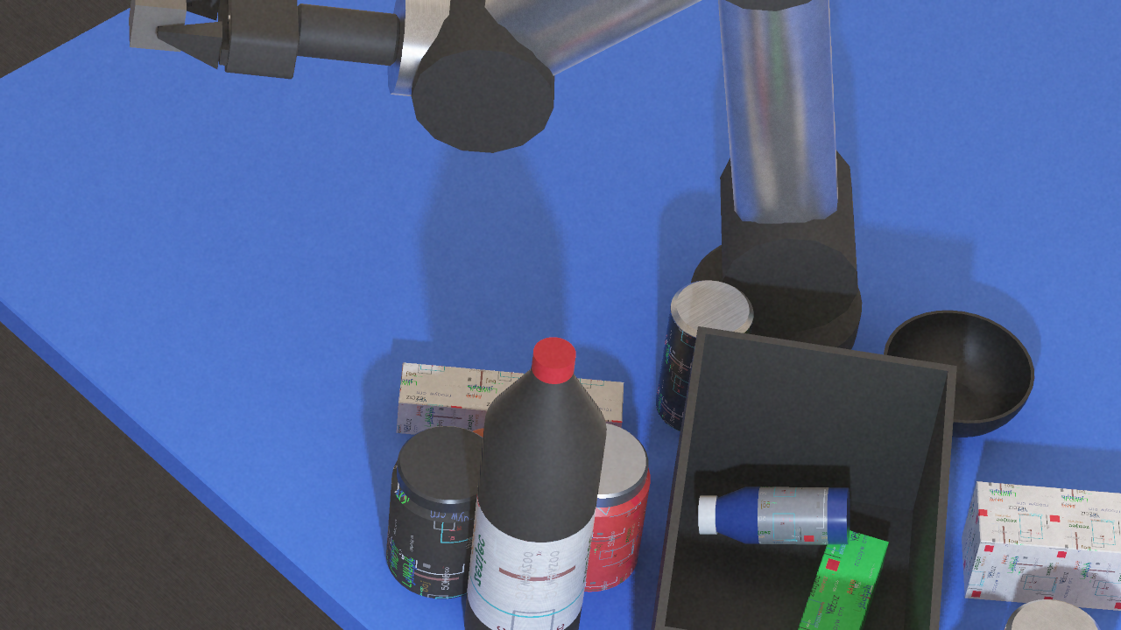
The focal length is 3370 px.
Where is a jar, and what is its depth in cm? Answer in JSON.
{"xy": [433, 511], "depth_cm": 251.9}
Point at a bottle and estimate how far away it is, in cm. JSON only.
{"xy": [536, 499], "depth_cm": 240.5}
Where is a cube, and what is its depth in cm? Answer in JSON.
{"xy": [153, 18], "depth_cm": 256.2}
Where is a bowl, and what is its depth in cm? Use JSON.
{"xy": [979, 361], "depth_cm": 279.2}
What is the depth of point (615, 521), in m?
2.546
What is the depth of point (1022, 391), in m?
2.751
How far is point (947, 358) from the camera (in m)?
2.797
